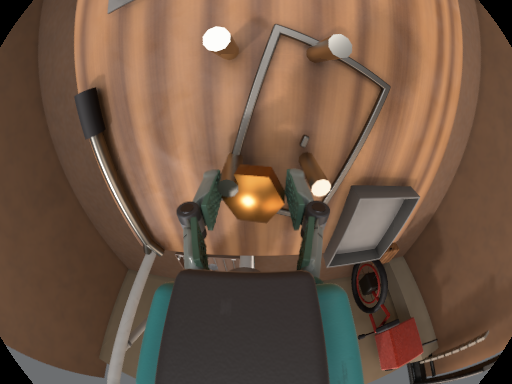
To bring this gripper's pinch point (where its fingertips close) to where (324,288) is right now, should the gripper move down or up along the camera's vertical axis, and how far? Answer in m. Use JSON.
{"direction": "down", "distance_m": 0.034}

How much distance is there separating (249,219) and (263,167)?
4.4cm

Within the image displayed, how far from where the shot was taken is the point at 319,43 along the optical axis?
3.20 inches

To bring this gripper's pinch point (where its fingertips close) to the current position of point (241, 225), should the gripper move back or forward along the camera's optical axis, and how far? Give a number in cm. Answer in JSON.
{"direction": "forward", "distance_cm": 8.7}

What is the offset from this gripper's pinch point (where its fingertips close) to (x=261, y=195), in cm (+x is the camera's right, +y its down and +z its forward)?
(0.6, 0.4, -0.8)

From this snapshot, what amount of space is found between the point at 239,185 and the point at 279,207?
36 millimetres

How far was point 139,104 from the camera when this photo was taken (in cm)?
13.1

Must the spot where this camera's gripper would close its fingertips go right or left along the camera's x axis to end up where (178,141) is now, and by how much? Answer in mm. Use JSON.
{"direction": "left", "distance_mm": 73}

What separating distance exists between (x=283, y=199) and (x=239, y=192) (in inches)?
1.39

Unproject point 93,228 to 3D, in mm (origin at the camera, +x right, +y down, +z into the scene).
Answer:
(-1933, 434, 1446)

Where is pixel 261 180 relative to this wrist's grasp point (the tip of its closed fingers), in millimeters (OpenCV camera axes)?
(6, -7, -10)

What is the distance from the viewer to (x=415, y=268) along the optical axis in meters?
1.521

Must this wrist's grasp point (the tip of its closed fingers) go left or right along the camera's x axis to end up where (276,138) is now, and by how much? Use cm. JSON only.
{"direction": "right", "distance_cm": 2.1}

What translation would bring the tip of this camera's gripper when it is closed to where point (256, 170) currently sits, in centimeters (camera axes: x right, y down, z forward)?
(0.2, -1.5, -0.1)

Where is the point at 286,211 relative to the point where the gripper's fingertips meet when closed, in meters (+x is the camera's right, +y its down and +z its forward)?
(0.037, 0.024, 0.065)

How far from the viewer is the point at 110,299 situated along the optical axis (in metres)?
1.468

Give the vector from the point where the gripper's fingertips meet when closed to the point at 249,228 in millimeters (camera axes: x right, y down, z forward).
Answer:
(-7, 49, 90)

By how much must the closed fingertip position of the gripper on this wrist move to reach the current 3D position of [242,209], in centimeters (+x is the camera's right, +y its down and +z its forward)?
(-0.9, 1.5, 0.3)

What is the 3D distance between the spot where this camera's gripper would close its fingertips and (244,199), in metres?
0.010

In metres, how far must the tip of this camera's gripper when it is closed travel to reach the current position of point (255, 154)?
0.045
